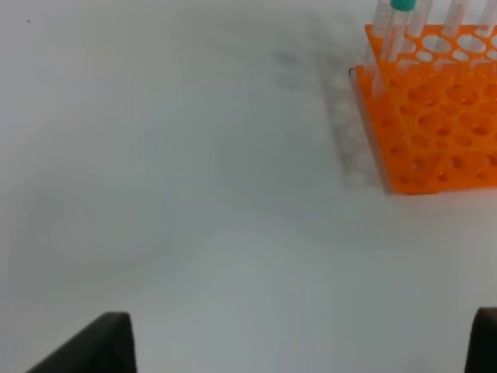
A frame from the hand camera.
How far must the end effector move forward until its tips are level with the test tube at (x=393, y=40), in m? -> 0.362
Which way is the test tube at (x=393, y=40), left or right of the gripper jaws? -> right
